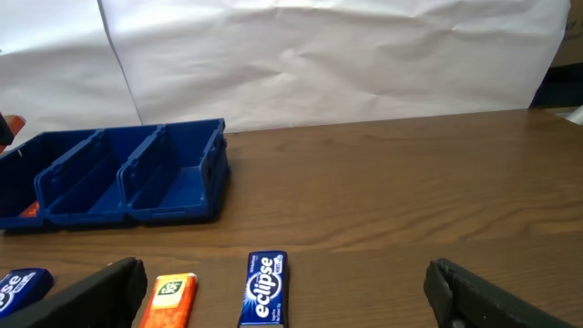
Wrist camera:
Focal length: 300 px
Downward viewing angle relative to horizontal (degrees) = 30 deg
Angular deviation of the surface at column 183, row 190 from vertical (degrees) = 89 deg
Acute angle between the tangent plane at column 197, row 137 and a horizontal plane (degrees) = 89 deg
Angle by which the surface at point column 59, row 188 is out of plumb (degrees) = 1 deg
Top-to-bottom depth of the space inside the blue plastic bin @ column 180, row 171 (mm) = 78mm
